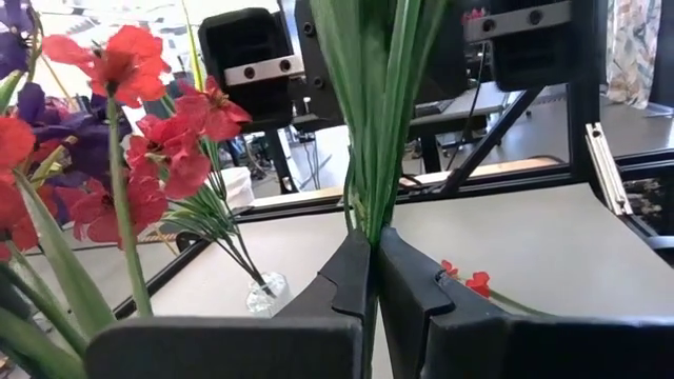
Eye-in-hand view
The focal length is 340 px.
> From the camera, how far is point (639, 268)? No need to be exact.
37 cm
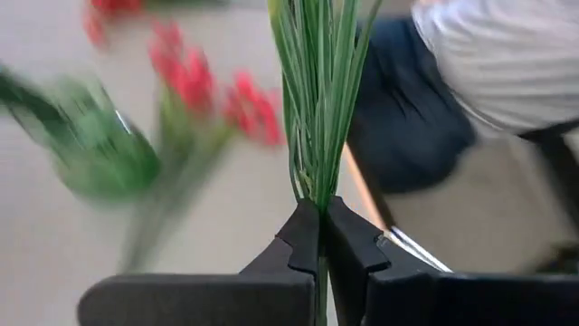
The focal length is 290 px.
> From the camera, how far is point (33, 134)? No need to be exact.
29 cm
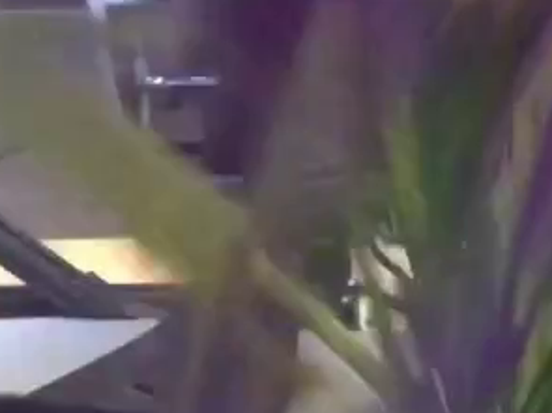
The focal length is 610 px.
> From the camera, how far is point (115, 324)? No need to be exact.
48 cm
